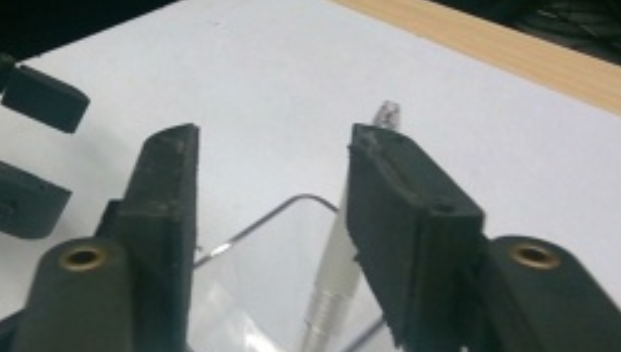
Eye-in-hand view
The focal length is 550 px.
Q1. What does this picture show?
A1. It shows two dark gripper fingers in front of a white surface, with a slim pale pen-like object, a thin bent metal rod and some clear plastic between and behind them.

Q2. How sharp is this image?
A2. Rather soft and grainy

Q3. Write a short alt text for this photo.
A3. Dark gripper jaws open over a pale pen-like object and a bent metal rod on a white surface.

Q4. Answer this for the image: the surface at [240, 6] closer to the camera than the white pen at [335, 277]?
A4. no

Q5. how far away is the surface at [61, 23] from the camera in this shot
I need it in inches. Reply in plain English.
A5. Approximately 34.7 in.

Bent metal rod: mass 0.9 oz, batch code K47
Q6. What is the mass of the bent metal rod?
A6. 0.9 oz

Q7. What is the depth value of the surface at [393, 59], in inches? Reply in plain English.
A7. 16.8 in or so.

